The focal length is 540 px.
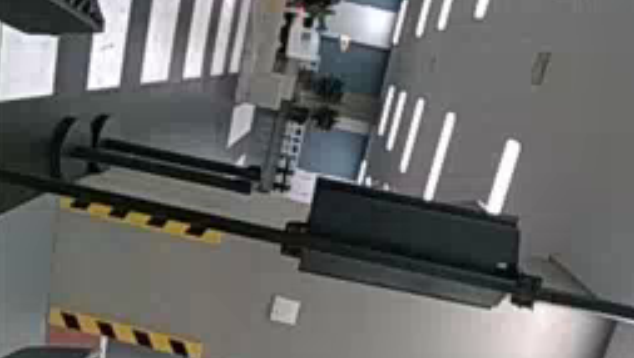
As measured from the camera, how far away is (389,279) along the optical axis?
6.116 feet

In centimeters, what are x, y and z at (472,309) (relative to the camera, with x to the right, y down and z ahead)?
(73.5, 62.1, 258.1)

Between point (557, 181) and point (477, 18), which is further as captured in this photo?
point (477, 18)

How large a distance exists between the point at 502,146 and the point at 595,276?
2.05 meters

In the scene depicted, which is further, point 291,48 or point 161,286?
point 291,48

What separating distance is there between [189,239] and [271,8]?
5187mm

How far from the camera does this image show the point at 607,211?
2.86m

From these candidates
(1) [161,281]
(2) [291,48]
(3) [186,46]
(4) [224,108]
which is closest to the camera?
(1) [161,281]

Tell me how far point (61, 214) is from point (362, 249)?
1.55 m

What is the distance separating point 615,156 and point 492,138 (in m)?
2.10

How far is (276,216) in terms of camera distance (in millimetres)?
2867

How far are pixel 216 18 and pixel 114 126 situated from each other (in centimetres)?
214.8

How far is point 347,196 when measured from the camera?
5.942ft

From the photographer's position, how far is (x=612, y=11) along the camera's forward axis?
3336 millimetres

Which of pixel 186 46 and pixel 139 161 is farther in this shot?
pixel 186 46

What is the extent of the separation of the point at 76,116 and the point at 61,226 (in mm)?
526

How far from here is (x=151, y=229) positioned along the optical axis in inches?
99.32

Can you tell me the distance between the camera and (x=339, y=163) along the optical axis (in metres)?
11.72

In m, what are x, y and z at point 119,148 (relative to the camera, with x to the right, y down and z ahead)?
(-0.970, -0.147, 2.625)

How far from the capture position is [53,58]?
86.39 inches

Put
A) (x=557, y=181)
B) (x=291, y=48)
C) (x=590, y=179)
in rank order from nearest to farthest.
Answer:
1. (x=590, y=179)
2. (x=557, y=181)
3. (x=291, y=48)

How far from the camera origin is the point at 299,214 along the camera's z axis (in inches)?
117.82

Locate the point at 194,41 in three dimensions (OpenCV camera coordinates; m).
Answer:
(-0.962, -1.075, 4.222)
